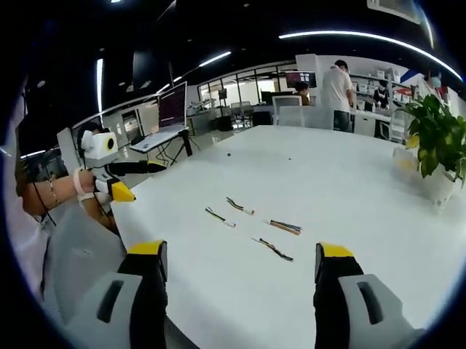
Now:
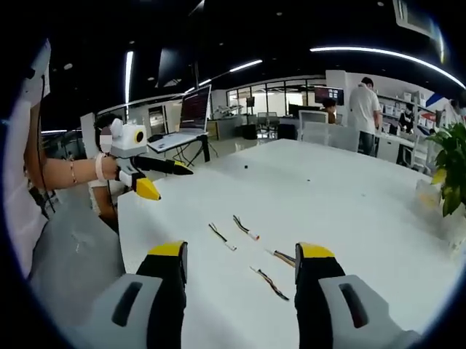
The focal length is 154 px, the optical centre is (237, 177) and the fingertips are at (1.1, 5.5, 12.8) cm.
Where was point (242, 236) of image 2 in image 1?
[238, 213]
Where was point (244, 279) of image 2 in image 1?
[246, 249]
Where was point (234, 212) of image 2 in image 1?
[227, 194]
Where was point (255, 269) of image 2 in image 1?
[257, 239]
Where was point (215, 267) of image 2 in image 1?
[220, 244]
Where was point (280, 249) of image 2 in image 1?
[275, 219]
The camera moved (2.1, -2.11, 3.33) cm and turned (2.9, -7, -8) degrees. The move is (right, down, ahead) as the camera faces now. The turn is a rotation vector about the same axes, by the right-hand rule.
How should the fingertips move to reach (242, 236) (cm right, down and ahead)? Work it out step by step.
Match in image 1: (238, 213)
Lens distortion: too large to triangulate
Estimated depth ~ 31.0 cm
Right of the camera ~ 1.1 cm
Down from the camera ~ 12.6 cm
From the fingertips = (right, down, depth) - fingertips = (1.1, 12.6, 31.0) - (1.1, 5.5, 12.8) = (0.0, 7.1, 18.2) cm
Would closing now pinch that exact spot? no
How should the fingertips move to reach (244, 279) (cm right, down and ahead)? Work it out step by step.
Match in image 1: (246, 249)
Lens distortion: too large to triangulate
Estimated depth ~ 21.5 cm
Right of the camera ~ 1.1 cm
Down from the camera ~ 17.0 cm
From the fingertips = (right, down, depth) - fingertips = (1.1, 17.0, 21.5) - (1.1, 5.5, 12.8) = (0.0, 11.5, 8.7) cm
Would closing now pinch that exact spot? no
